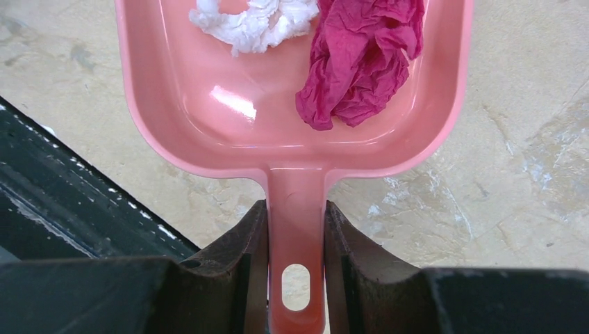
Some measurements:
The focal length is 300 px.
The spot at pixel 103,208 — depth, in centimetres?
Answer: 25.7 centimetres
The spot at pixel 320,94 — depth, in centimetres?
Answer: 12.9 centimetres
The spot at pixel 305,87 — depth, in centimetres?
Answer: 13.2 centimetres
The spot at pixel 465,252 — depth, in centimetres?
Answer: 24.7 centimetres
